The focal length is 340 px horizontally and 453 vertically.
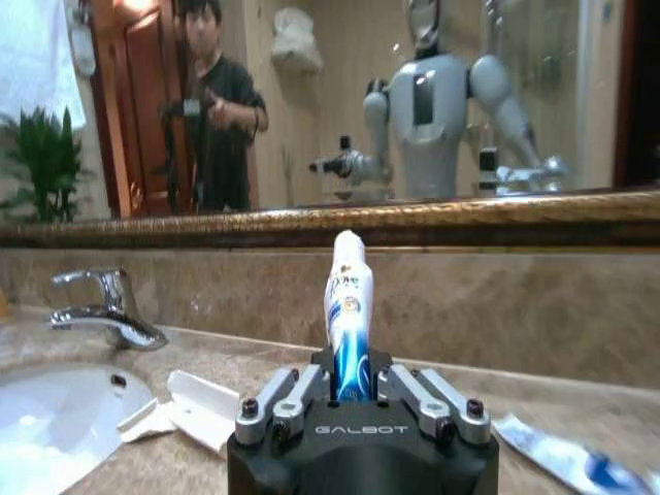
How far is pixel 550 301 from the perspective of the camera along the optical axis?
0.413 metres

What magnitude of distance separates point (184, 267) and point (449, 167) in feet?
2.976

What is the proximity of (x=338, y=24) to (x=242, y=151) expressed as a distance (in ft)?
4.614

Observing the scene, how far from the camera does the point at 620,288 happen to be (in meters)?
0.379

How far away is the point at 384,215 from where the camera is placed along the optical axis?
49.0cm

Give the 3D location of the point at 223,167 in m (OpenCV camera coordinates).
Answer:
(-0.549, -0.316, 1.663)

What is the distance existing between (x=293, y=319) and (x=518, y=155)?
0.919 metres

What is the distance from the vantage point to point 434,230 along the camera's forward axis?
1.524 feet

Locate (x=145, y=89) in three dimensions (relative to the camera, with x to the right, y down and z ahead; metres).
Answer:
(-1.193, -0.777, 2.114)

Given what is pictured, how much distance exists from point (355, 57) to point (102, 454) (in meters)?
2.598

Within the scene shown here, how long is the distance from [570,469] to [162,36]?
240.2cm

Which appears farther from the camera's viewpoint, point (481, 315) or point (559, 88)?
point (559, 88)

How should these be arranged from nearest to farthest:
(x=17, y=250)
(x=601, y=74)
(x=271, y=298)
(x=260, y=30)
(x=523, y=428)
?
(x=523, y=428) < (x=271, y=298) < (x=17, y=250) < (x=601, y=74) < (x=260, y=30)

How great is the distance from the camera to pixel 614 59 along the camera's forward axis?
1.369 m

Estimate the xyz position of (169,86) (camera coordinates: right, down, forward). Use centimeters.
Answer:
(-99.9, -75.9, 202.9)

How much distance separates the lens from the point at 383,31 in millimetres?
2490

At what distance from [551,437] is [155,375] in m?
0.554

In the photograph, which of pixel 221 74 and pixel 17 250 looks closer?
pixel 17 250

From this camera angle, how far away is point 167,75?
2029mm

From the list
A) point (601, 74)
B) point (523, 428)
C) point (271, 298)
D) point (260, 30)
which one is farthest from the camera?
point (260, 30)

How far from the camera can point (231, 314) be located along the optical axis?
25.20 inches

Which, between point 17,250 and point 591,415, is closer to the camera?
point 591,415

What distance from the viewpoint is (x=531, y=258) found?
41.7 centimetres
